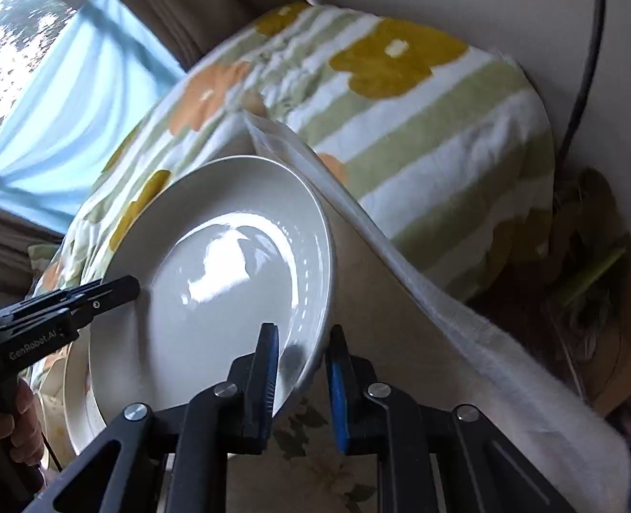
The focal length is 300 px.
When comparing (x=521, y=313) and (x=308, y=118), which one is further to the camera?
(x=521, y=313)

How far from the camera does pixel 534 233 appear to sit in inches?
18.56

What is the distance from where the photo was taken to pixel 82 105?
2.875ft

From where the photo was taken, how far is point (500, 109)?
34.5 cm

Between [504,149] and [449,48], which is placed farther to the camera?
[449,48]

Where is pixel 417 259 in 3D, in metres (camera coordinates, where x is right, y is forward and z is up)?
(0.139, 0.383, -0.004)

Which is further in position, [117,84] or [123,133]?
[123,133]

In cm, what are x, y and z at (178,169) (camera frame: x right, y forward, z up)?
(-33.3, 64.2, 21.4)

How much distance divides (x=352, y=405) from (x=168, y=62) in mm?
1447

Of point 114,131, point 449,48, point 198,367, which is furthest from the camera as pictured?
point 114,131

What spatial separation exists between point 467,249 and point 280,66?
2.005 feet

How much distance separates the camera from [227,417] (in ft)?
0.220

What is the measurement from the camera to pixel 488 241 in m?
0.424

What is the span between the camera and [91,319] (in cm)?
14.5

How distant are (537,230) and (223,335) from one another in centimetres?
60.2

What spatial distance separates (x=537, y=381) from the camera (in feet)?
0.261

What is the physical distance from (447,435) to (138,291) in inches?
8.25

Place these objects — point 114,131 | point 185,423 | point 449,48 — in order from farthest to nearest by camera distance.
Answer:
point 114,131 > point 449,48 > point 185,423

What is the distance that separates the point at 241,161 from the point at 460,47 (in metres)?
0.511

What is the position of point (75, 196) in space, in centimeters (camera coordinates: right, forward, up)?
(-125.1, 113.5, 32.0)

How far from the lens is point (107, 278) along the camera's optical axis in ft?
0.584

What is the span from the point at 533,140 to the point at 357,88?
324mm

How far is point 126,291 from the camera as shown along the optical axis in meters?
0.178
